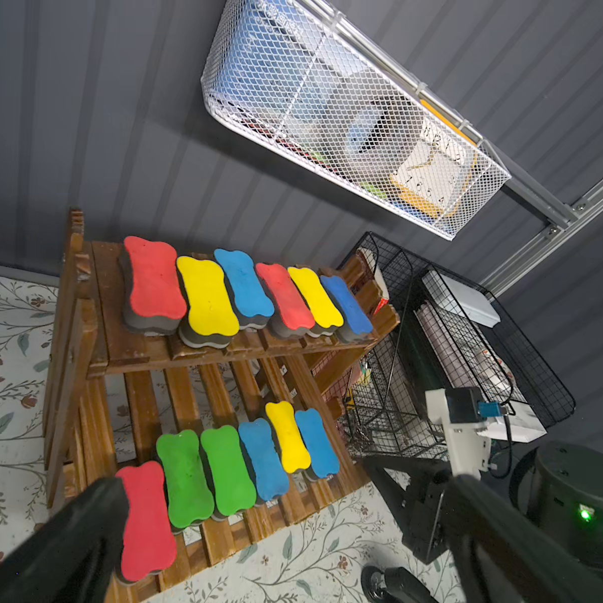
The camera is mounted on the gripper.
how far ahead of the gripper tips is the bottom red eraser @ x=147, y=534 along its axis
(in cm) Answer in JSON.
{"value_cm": 6.9}
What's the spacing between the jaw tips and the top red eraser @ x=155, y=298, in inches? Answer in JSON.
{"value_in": 6.7}
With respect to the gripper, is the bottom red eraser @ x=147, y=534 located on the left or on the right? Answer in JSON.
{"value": "left"}
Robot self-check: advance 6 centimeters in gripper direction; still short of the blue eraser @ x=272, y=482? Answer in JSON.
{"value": true}
